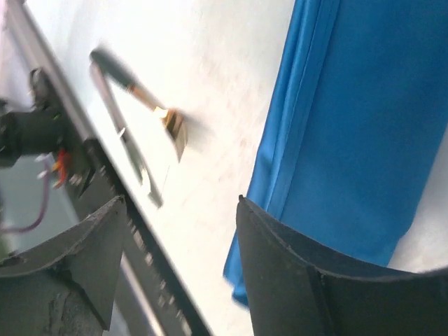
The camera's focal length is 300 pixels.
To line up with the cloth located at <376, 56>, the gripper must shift right.
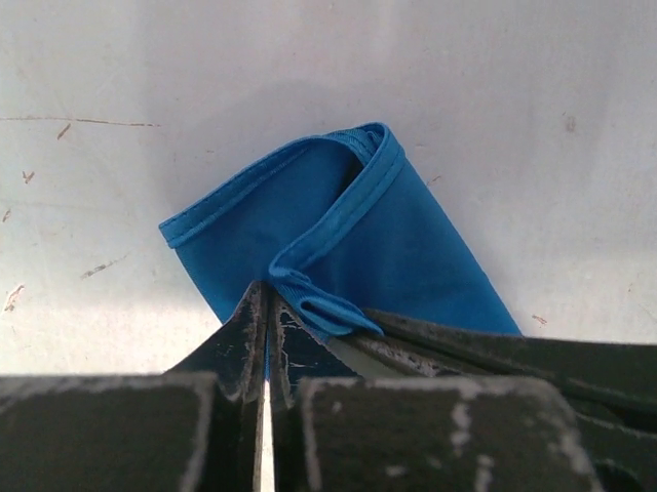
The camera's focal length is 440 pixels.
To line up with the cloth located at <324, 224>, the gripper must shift right.
